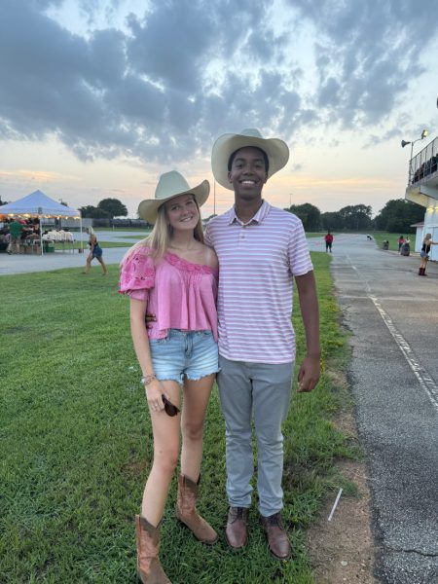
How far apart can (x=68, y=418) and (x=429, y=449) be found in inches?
114

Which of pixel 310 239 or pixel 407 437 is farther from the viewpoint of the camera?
pixel 310 239

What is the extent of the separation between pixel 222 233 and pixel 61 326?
214 inches

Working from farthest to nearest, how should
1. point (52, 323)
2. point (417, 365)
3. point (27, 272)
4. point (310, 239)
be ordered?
point (310, 239) → point (27, 272) → point (52, 323) → point (417, 365)

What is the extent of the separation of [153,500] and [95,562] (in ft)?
1.59

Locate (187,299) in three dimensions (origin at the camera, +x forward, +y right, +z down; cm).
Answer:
(199, -15, 4)

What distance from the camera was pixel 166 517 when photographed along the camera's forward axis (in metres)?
2.39

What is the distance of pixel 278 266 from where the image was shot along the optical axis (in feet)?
6.43

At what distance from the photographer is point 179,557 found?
2102 mm

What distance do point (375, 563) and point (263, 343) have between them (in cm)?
122

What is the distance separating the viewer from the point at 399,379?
455 cm

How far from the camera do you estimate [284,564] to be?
6.68ft

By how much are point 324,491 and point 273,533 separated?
56 cm

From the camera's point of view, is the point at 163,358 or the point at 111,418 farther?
the point at 111,418

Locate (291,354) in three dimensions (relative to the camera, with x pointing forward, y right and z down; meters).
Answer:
(2.07, 0.36, 0.32)

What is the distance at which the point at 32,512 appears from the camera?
2.41 metres

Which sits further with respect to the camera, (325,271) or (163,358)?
(325,271)

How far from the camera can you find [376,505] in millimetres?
2457

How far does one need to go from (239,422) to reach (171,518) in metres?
0.74

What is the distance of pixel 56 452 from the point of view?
3.00 metres

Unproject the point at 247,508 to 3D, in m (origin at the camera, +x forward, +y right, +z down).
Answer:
(2.30, 0.16, 1.21)

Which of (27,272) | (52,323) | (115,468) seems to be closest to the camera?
(115,468)

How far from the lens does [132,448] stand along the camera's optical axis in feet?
10.0
